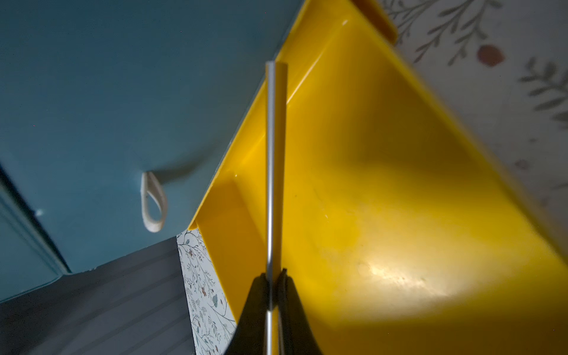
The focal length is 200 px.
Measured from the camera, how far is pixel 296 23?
63mm

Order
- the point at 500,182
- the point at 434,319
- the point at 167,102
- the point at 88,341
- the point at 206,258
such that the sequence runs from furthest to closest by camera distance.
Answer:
1. the point at 88,341
2. the point at 206,258
3. the point at 434,319
4. the point at 500,182
5. the point at 167,102

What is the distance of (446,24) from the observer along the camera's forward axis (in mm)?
92

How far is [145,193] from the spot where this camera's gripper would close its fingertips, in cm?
7.1

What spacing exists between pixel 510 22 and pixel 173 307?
26.99 inches

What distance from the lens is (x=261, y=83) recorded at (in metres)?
0.076

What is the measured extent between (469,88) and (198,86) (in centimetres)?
11.6

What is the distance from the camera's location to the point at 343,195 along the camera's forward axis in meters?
0.136

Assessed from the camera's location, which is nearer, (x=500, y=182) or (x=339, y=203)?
(x=500, y=182)

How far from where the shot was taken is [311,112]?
14.3 centimetres

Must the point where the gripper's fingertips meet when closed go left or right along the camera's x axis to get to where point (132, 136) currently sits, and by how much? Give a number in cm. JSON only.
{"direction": "left", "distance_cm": 4.8}

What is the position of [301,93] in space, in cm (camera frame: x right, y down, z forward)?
(1.9, -5.4, 14.5)

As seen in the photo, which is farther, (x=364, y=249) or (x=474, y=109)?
(x=364, y=249)

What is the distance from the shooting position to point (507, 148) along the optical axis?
84mm

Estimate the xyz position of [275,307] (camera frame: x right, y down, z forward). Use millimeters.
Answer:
(0, 49, 78)

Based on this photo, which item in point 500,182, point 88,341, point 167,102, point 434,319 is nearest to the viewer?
point 167,102

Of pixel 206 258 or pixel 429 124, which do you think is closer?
pixel 429 124

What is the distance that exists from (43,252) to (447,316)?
20.7 cm

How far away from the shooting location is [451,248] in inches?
4.03

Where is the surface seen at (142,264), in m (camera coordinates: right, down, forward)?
(-0.317, 0.201, 0.474)

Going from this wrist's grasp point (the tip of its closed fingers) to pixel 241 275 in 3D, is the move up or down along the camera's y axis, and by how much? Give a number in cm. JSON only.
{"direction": "down", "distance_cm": 3.5}

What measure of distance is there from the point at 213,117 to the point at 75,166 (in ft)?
0.152

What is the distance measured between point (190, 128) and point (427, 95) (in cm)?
11.3

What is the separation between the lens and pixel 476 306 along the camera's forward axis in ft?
0.324

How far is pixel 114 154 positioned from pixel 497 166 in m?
0.155

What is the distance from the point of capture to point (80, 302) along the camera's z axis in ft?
1.316

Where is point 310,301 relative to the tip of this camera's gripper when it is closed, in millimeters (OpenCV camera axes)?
(31, 56, 82)
